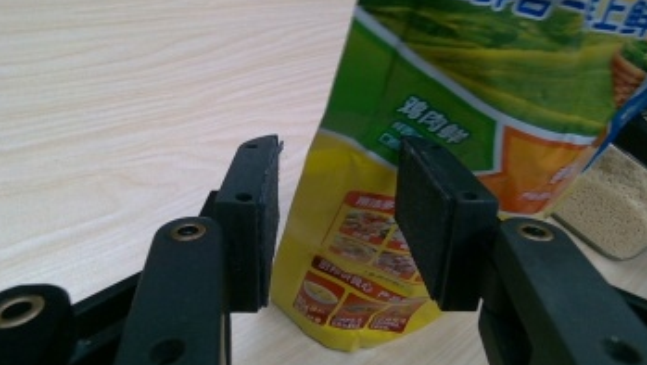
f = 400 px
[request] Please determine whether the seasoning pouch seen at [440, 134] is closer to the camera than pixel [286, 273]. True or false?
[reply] true
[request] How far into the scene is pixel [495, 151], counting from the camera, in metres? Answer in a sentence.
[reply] I'd estimate 0.100m.
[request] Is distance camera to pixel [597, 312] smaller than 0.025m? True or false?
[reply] false
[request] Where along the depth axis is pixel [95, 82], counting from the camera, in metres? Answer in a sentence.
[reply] That's 0.255m.
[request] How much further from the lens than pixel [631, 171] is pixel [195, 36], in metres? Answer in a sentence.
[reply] Pixel [195, 36] is farther by 0.080m.
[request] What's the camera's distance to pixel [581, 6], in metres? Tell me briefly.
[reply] 0.091m.
